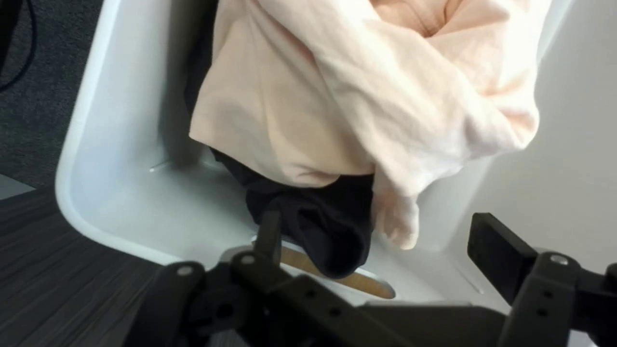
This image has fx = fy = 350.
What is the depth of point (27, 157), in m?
0.925
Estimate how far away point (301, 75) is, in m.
0.170
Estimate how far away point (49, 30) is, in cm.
87.1
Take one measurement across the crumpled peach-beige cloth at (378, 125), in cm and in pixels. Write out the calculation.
Real size ≈ 18.6 cm
Edge pixels: (190, 125), (538, 125)
Size in the image = 538 − 190 = 348 px
